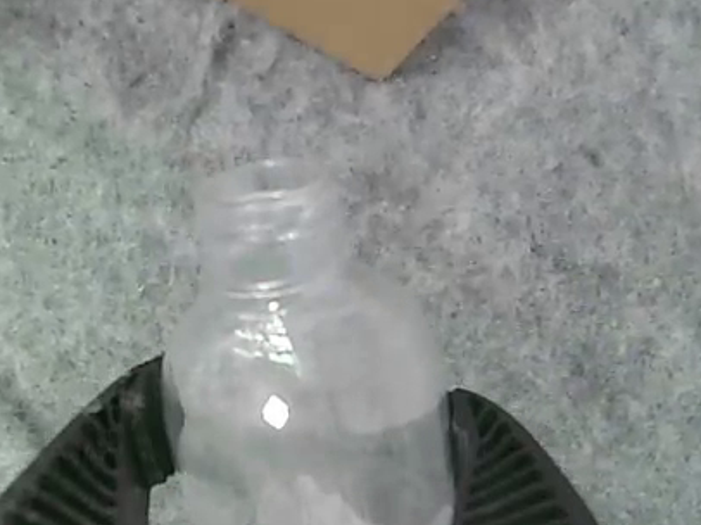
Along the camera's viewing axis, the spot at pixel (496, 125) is 18.9 cm out.
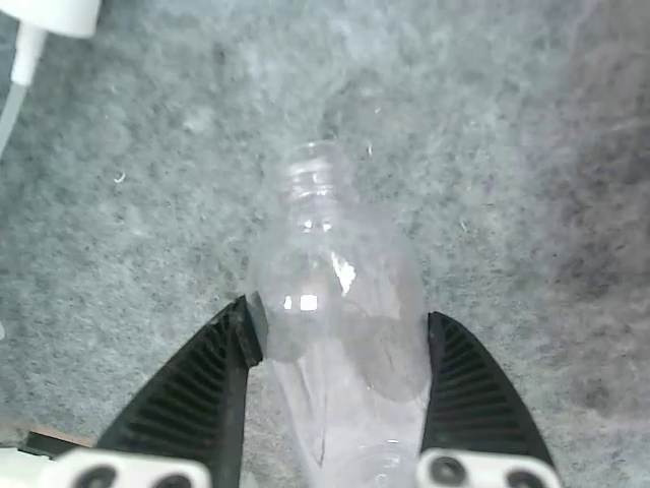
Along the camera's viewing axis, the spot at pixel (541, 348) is 15.8 cm out.
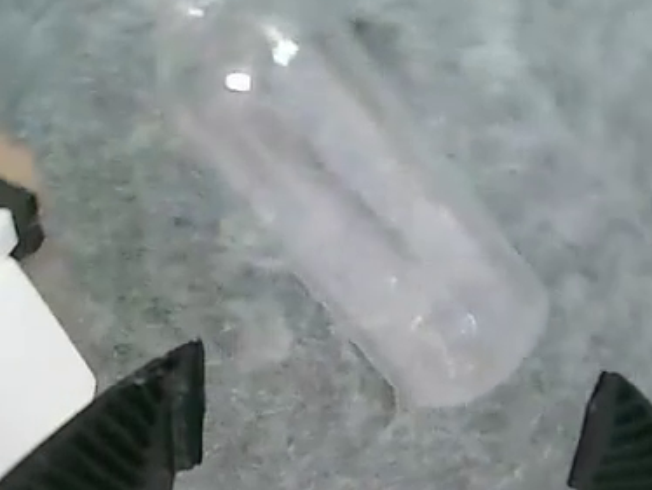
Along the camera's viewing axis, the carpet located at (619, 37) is 18.5 cm out.
